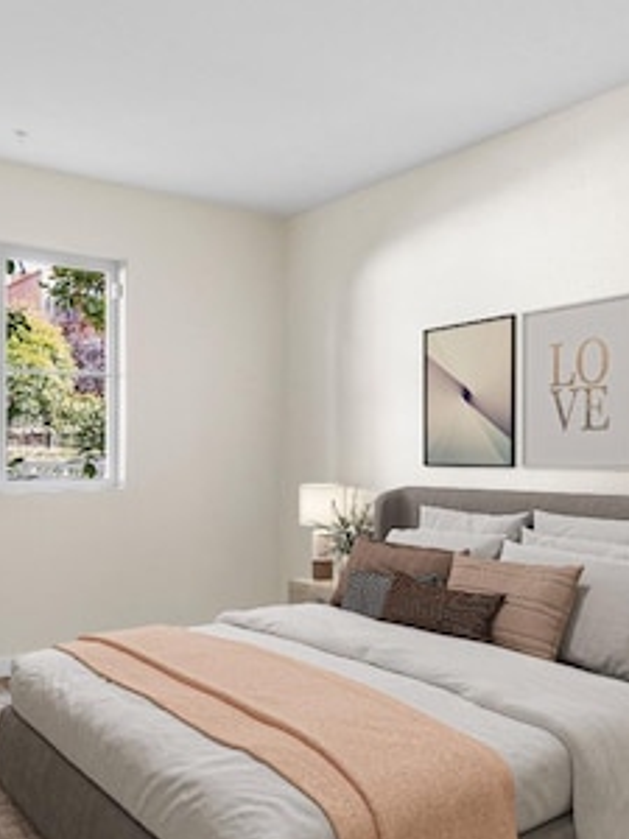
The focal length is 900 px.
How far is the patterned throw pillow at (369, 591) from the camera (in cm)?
364.5
